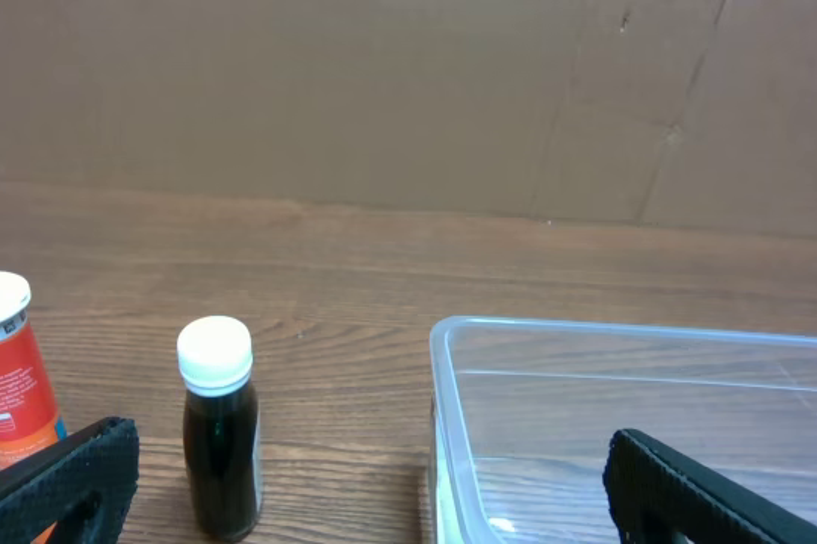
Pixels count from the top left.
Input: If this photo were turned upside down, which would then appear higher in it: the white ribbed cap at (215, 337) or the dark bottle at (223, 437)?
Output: The dark bottle.
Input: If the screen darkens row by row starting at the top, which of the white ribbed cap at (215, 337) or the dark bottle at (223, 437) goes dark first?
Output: The white ribbed cap.
